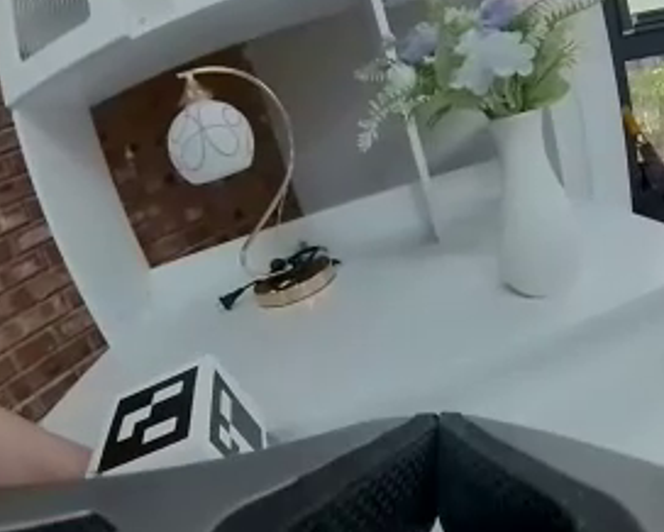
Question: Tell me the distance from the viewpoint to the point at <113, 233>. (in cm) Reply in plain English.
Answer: The point at <113, 233> is at a depth of 87.2 cm.

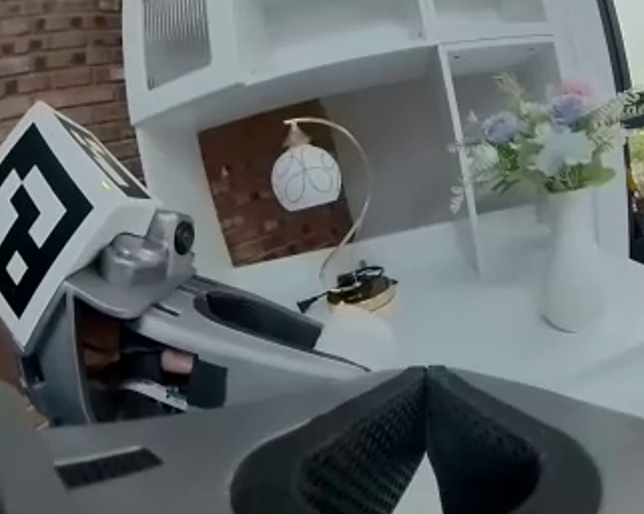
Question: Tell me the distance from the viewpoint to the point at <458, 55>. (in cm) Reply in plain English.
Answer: The point at <458, 55> is at a depth of 51.2 cm.

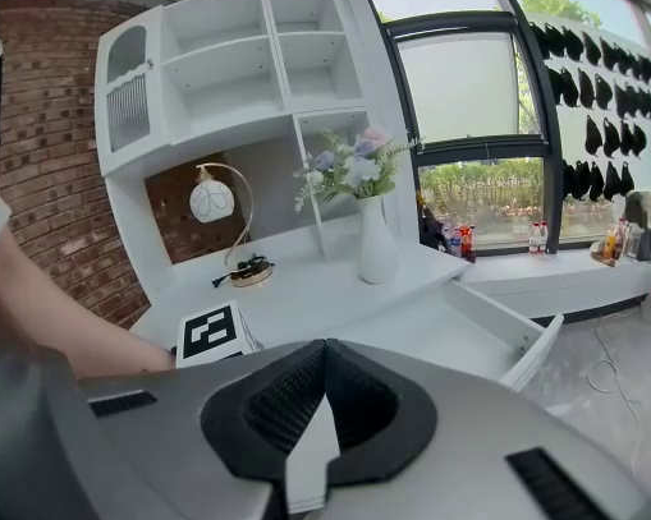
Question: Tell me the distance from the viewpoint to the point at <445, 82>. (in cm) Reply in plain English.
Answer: The point at <445, 82> is at a depth of 78.5 cm.

